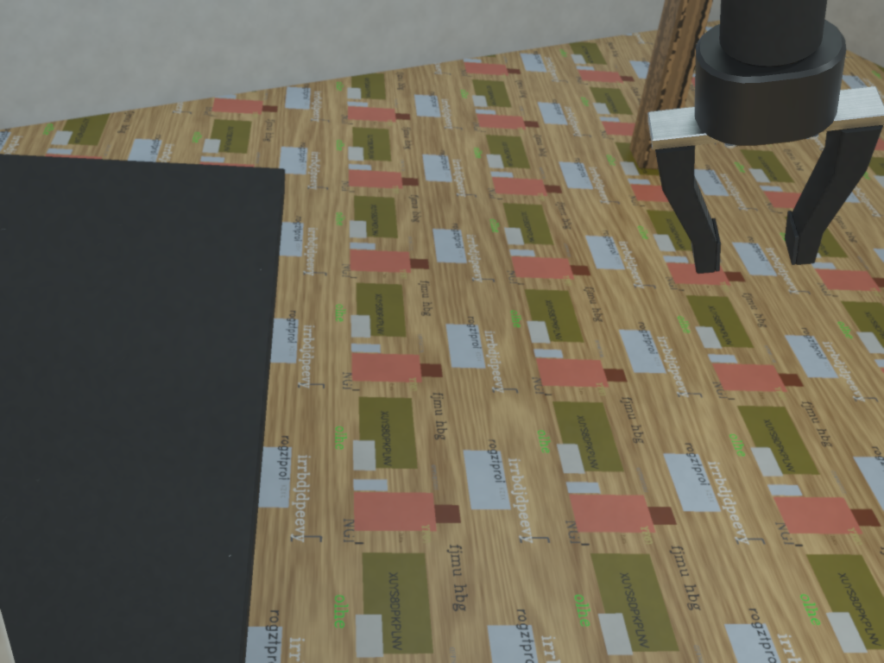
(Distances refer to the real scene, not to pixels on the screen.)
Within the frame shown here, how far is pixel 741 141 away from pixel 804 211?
7.5 centimetres

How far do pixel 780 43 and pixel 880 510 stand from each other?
1480 mm

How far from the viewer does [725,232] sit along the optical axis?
7.753 ft

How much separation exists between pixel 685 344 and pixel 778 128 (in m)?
1.62

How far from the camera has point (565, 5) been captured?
3123 millimetres

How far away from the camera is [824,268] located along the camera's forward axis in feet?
7.49

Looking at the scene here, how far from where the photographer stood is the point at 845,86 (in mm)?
3169

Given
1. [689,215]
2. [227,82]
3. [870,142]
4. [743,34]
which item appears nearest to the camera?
[743,34]

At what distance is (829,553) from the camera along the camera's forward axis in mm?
1592

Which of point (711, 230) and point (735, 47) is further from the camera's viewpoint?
point (711, 230)

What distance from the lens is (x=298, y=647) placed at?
1.36m

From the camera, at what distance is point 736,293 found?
2.16 metres

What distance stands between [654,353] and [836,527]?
0.48 meters

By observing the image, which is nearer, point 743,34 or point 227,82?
point 743,34

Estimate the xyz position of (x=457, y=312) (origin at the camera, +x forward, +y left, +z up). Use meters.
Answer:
(2.000, -0.030, 0.037)

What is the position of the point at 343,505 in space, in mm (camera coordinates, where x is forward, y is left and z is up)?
(1567, 154, -272)

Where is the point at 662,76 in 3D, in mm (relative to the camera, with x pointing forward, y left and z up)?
(2423, -533, 616)

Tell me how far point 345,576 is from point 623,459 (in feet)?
1.76

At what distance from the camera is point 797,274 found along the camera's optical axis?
2249mm

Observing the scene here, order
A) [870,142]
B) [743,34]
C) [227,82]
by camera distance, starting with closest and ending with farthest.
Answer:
[743,34]
[870,142]
[227,82]

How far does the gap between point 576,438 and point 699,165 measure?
116.6 cm

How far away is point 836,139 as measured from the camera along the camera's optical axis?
0.44 m

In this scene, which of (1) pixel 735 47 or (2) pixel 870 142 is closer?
(1) pixel 735 47
